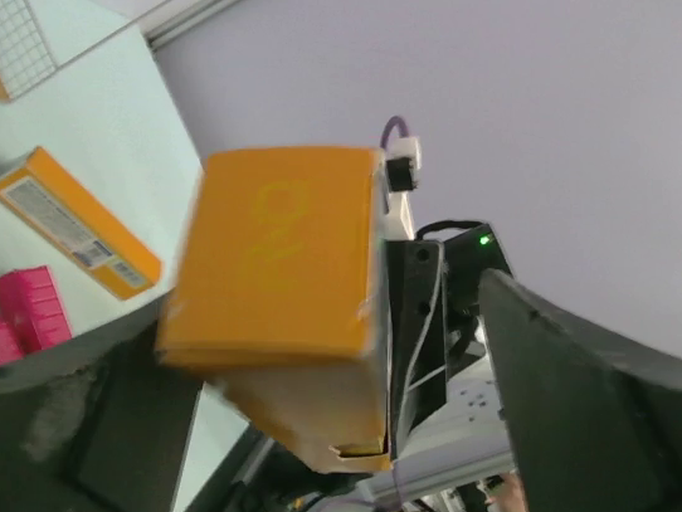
Suppose two copies of the pink carton at 25,293 slid sideways at the same speed in opposite directions. Which way, right or left, is the one that exits the photo last going? right
Suppose a robot must pull the box at 39,190, not push it, so it lines up with the image centre. Which side of the box at 39,190 should the gripper hold, right or left? right
Suppose a robot drags the box at 39,190 a little to the left. Relative to the image, is that away from the centre or toward the centre? away from the centre
